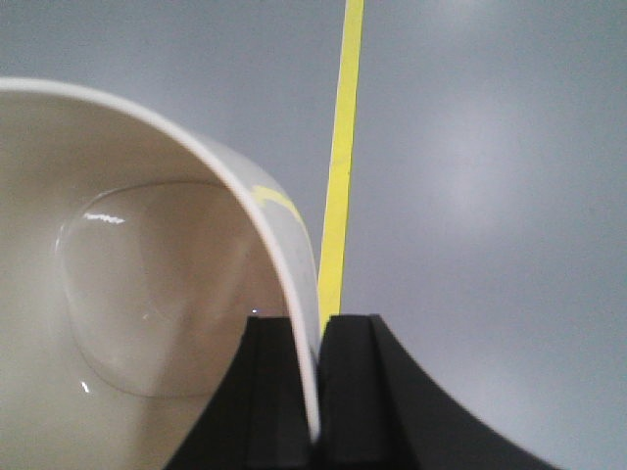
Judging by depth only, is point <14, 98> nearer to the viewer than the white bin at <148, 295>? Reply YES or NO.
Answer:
YES
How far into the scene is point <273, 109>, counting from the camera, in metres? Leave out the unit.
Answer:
1.391
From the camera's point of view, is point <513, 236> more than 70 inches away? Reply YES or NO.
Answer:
NO
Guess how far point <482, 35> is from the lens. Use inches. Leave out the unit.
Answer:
57.6
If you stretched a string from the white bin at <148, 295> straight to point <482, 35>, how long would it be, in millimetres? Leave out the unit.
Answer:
1503
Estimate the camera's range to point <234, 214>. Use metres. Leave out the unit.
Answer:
0.187
